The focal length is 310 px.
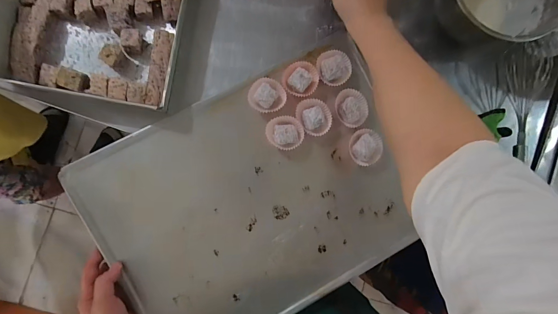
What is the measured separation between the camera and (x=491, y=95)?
1.621ft

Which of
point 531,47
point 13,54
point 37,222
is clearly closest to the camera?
point 13,54

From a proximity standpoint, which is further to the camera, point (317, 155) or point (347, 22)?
point (317, 155)

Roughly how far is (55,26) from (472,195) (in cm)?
51.6

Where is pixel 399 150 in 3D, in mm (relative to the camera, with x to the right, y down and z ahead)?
(127, -7, 326)

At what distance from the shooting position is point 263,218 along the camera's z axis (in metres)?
0.447

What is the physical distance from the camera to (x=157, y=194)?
1.410ft

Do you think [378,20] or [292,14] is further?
[292,14]

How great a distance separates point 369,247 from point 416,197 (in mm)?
203

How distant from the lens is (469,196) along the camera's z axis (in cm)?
22.5

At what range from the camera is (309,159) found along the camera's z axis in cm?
45.8

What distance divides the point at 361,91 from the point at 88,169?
397 mm

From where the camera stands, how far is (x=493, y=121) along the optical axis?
44.4 centimetres

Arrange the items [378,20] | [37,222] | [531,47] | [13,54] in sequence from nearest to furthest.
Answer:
[378,20]
[13,54]
[531,47]
[37,222]

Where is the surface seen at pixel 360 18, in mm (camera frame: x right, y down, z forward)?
(100, -169, 379)

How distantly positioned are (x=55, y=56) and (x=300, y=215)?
0.402 metres

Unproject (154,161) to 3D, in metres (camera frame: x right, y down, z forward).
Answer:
(-0.172, 0.006, 0.428)

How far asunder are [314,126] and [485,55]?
317 mm

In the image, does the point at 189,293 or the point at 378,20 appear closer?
the point at 378,20

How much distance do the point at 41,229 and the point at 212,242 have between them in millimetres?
1005

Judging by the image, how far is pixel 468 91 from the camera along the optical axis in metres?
0.492

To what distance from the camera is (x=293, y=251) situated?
17.72 inches

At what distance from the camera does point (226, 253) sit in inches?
17.35
